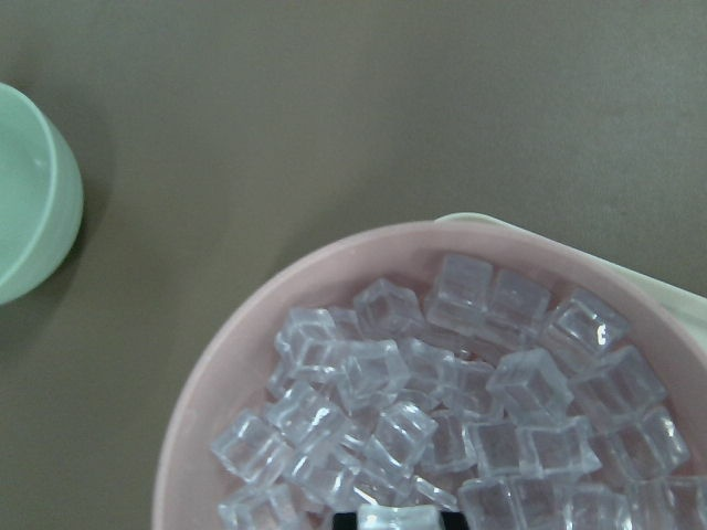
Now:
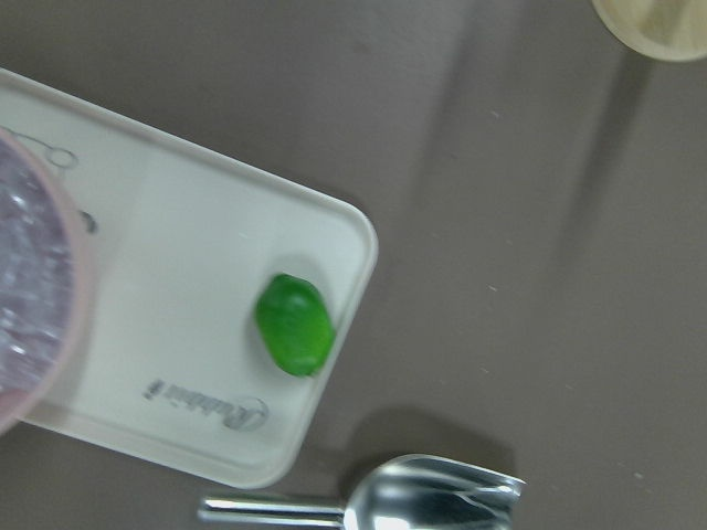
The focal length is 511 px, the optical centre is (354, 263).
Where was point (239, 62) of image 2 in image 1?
out of view
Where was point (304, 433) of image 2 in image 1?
out of view
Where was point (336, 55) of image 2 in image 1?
out of view
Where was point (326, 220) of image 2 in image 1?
out of view
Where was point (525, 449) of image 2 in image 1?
out of view
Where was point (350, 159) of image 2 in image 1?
out of view
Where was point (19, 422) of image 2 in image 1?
out of view
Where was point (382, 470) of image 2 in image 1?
out of view
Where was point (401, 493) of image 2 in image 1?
out of view
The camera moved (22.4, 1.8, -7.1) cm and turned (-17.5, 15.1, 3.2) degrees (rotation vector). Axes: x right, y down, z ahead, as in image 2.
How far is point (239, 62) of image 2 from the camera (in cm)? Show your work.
Match in image 1: out of view, so can't triangulate
Estimated depth: about 35.5 cm
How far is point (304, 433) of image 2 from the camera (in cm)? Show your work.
Match in image 1: out of view, so can't triangulate
Estimated depth: about 38.2 cm
